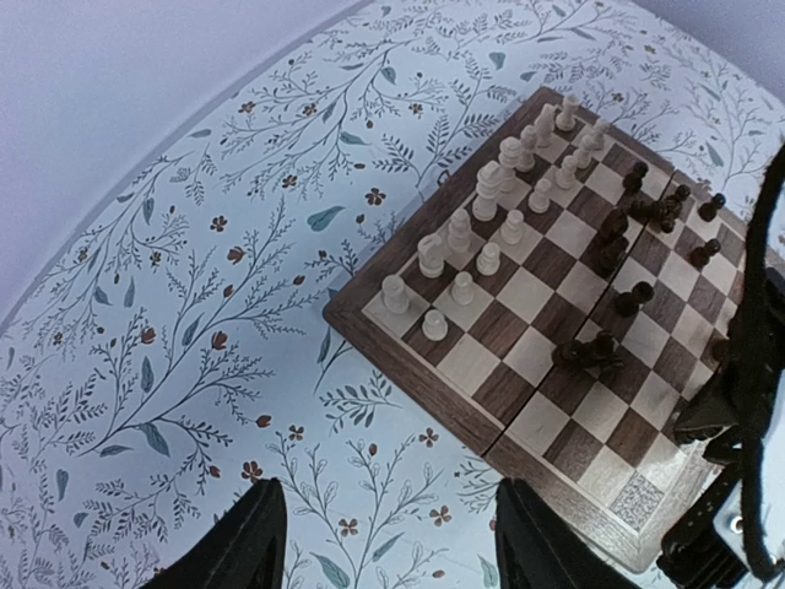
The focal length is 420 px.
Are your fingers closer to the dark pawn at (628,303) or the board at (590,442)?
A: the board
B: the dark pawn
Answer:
A: the board
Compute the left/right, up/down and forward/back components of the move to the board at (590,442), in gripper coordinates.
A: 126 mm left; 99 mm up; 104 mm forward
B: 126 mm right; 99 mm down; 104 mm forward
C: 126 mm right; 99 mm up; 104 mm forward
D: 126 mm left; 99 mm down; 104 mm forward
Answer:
B: 126 mm right; 99 mm down; 104 mm forward
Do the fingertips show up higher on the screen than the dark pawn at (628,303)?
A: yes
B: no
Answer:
B: no
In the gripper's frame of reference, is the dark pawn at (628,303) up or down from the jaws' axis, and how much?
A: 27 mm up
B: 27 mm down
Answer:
B: 27 mm down
